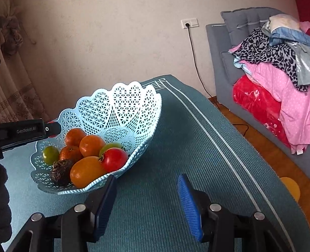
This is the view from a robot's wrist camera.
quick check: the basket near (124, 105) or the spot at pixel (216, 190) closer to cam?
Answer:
the spot at pixel (216, 190)
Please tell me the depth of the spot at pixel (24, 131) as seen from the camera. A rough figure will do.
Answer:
approx. 106 millimeters
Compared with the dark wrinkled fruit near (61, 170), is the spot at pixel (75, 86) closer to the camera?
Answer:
no
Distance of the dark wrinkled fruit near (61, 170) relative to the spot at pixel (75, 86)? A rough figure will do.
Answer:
approx. 1301 millimeters
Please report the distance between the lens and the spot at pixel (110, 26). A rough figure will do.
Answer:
approx. 1075 millimeters
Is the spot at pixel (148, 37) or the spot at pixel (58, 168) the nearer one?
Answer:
the spot at pixel (58, 168)
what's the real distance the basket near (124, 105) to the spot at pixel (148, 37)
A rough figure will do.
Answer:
approx. 1205 millimeters
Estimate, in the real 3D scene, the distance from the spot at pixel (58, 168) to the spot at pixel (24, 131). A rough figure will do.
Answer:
approx. 73 millimeters
